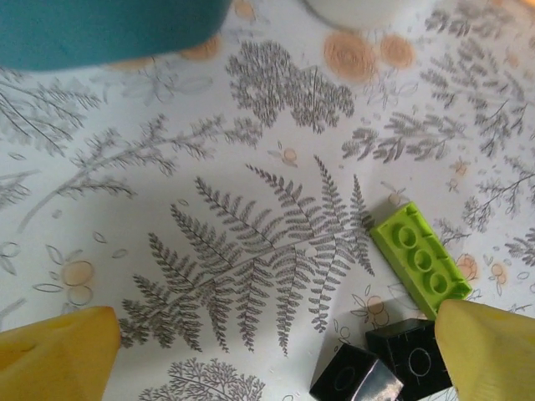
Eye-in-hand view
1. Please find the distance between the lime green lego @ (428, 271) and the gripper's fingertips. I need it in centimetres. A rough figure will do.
13
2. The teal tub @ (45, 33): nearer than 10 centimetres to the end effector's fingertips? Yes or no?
no
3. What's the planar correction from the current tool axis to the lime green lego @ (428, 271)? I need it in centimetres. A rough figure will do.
9 right, 5 down
